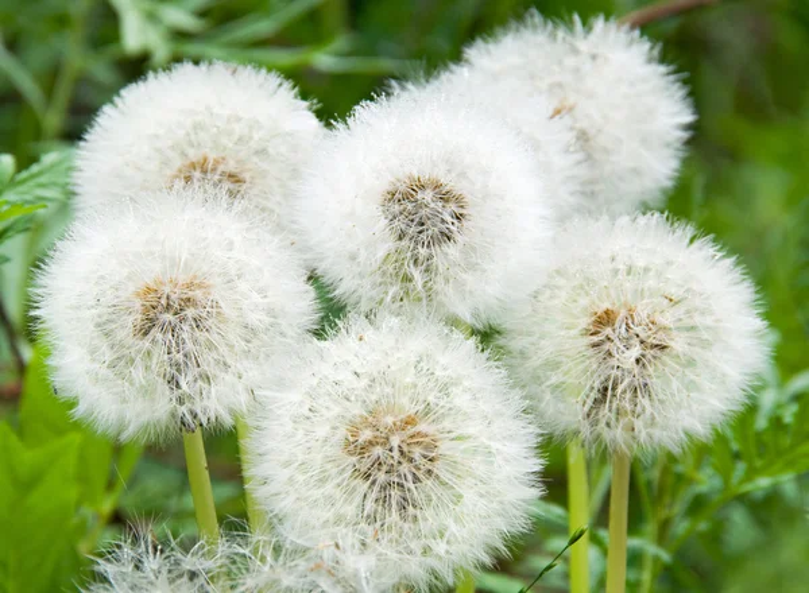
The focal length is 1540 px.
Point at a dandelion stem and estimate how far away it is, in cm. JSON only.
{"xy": [201, 485], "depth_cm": 26.9}
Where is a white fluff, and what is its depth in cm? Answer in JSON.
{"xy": [169, 313], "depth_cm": 26.1}
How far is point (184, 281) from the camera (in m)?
0.26
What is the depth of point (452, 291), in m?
0.27
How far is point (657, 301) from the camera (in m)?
0.27
